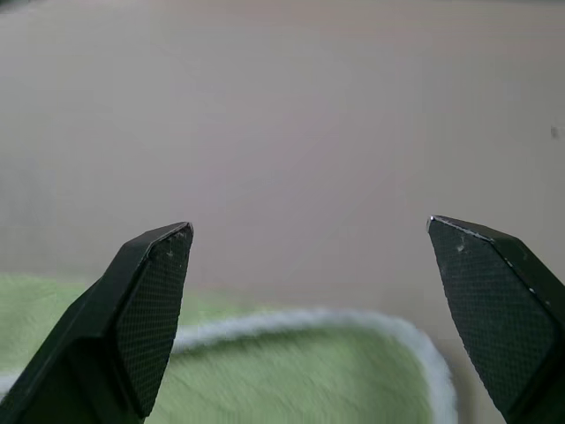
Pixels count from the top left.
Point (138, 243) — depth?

approx. 7.6 cm

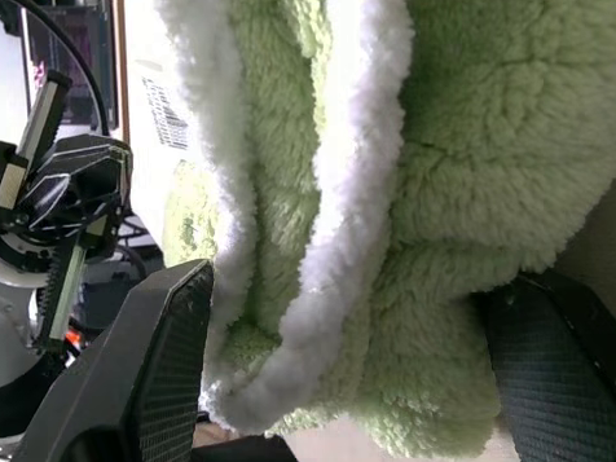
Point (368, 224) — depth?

approx. 7.2 cm

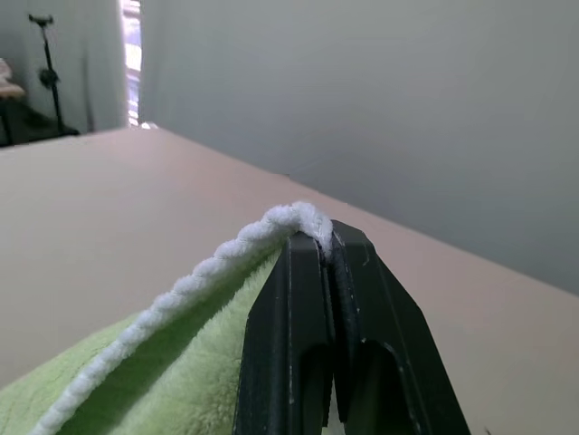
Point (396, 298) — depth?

approx. 6.7 cm

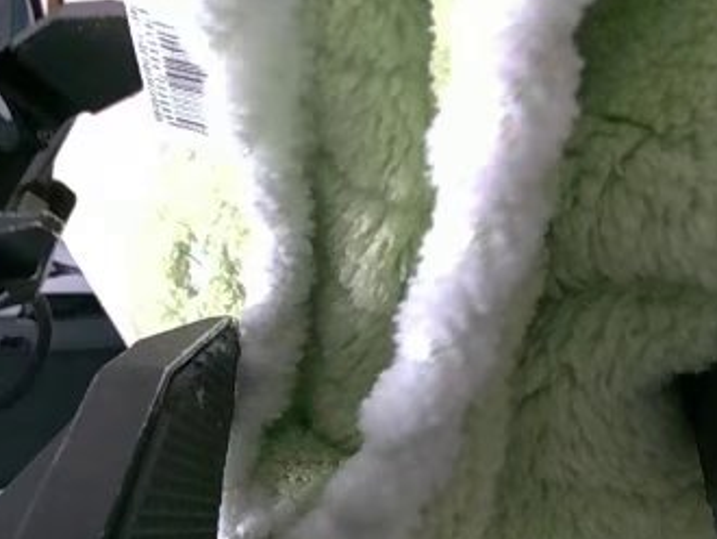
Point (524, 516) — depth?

approx. 9.3 cm

